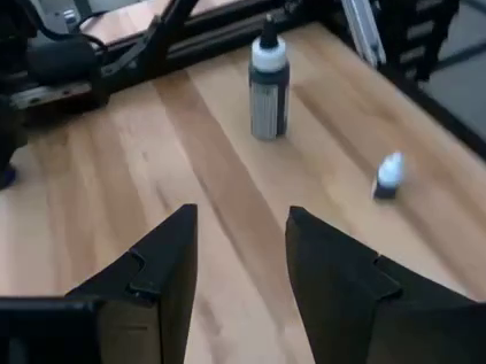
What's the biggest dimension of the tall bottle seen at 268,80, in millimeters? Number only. 113
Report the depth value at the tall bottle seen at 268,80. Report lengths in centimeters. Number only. 30.9
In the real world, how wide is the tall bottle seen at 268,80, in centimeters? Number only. 3.4
